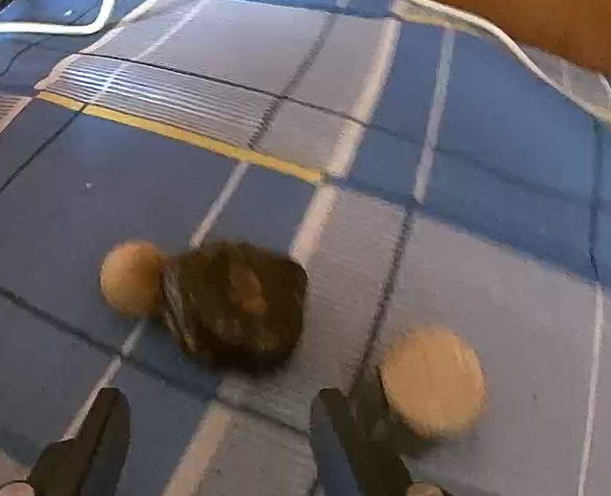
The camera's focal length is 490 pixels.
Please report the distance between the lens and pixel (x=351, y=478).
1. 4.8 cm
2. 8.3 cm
2. 8.3 cm
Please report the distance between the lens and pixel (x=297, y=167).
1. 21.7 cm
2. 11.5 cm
1. 21.7 cm
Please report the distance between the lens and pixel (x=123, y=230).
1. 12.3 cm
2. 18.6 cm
2. 18.6 cm
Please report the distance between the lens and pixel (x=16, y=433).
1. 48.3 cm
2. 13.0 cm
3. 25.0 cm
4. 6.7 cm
2. 13.0 cm
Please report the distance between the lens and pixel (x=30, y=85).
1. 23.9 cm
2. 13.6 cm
1. 23.9 cm
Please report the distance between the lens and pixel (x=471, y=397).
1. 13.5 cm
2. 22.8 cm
1. 13.5 cm
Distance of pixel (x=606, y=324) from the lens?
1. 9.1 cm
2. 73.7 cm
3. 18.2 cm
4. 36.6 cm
3. 18.2 cm
